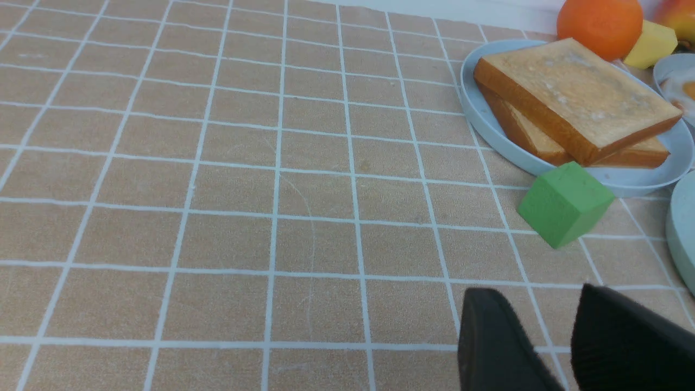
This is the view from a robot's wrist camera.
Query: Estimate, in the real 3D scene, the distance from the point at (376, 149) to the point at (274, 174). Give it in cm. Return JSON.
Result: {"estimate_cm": 7.6}
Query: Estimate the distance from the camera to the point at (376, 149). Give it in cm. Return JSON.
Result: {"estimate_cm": 33.8}
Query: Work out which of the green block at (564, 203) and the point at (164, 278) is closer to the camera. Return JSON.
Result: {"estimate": "point at (164, 278)"}
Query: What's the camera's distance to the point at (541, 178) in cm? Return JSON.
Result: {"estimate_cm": 29.7}
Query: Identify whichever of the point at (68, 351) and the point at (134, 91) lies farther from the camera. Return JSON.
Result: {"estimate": "point at (134, 91)"}
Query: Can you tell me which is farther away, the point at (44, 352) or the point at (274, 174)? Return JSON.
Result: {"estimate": "point at (274, 174)"}
